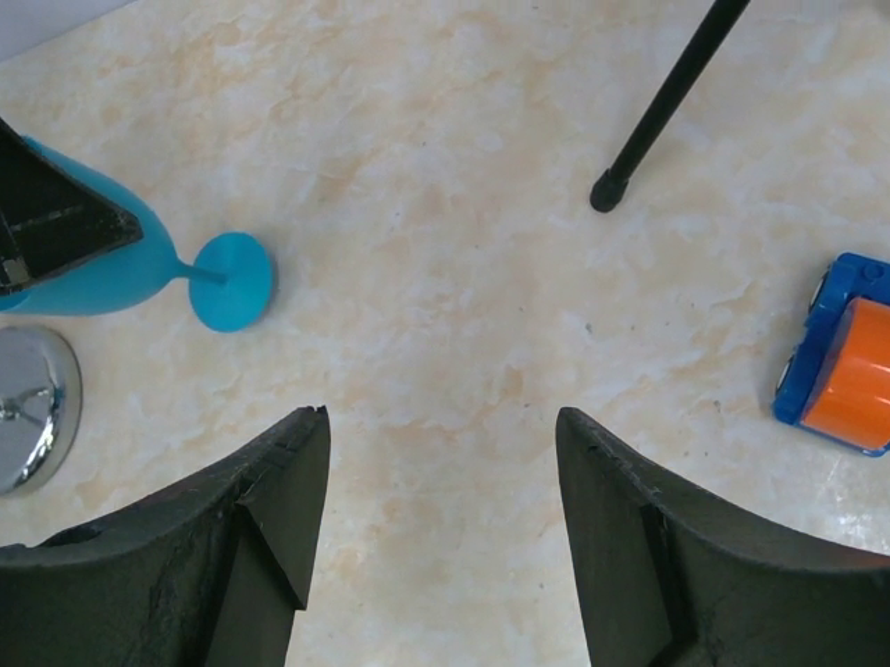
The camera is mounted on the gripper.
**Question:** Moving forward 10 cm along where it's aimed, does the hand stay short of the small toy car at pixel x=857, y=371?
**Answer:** nope

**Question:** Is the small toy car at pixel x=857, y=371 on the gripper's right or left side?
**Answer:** right

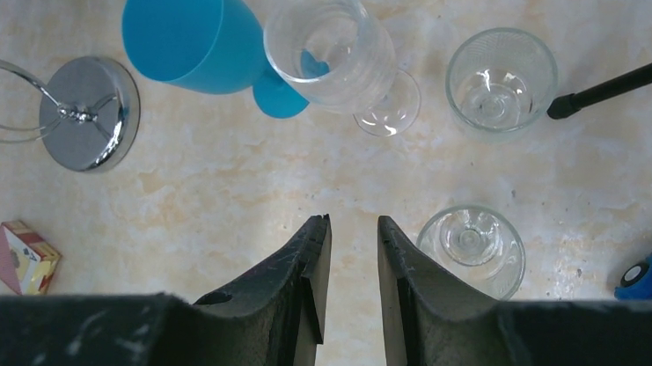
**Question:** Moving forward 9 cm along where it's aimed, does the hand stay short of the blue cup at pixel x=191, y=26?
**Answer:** yep

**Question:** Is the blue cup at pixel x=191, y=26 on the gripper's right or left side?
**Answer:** left

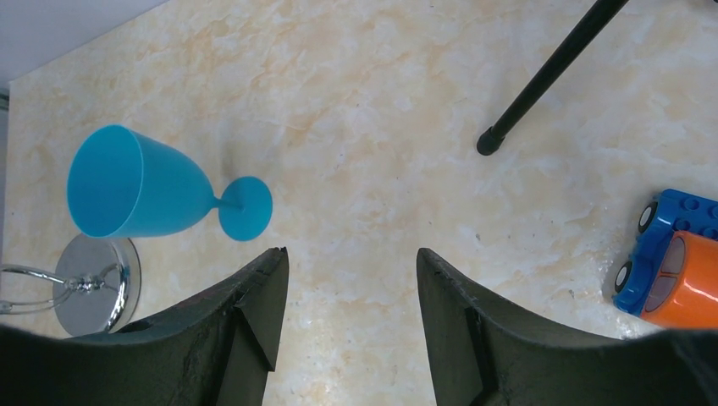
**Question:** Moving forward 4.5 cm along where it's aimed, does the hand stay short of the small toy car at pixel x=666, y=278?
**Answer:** nope

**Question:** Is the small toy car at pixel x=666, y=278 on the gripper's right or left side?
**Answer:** right

